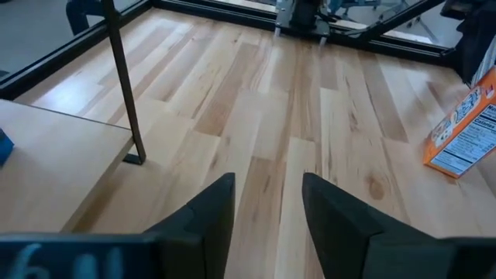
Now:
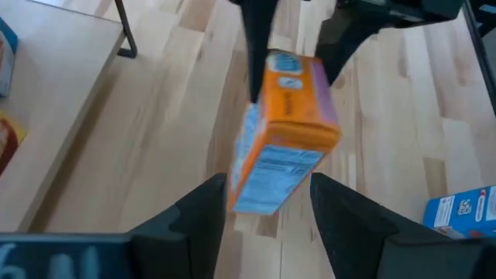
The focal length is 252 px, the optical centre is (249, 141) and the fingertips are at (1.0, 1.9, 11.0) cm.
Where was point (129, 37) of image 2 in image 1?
[137, 143]
